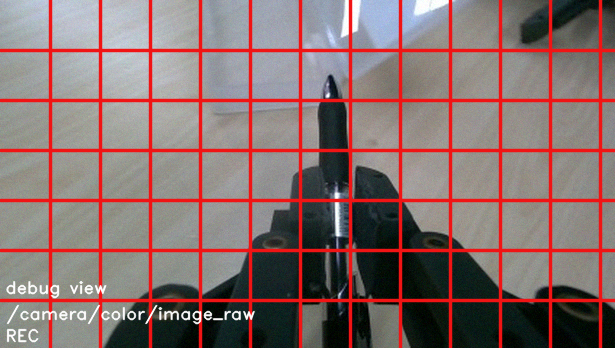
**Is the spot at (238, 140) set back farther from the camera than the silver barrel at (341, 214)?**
yes

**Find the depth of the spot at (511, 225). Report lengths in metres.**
0.153 m

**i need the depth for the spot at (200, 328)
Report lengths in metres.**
0.058 m

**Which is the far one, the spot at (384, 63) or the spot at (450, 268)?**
the spot at (384, 63)

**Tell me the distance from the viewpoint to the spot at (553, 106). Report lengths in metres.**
0.205 m

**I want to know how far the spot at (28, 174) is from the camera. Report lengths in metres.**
0.141 m

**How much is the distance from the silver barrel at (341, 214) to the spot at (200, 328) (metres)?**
0.050 m

